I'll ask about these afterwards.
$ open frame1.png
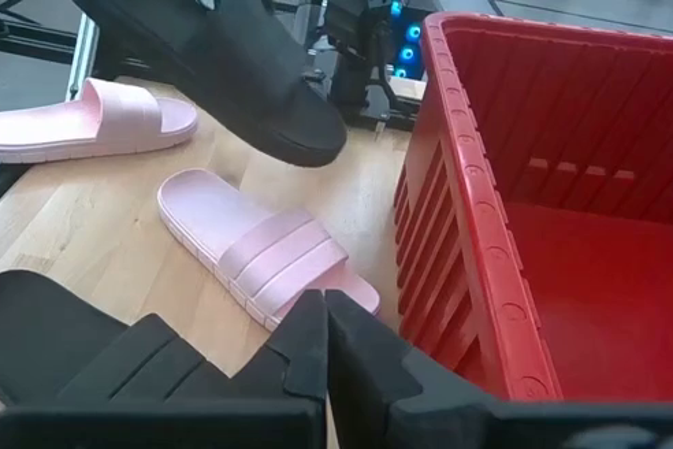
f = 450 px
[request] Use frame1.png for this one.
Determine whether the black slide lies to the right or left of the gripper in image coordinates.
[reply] left
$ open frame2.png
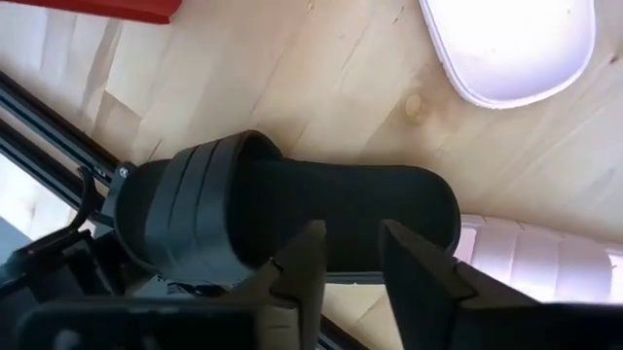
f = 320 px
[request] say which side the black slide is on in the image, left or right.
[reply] left
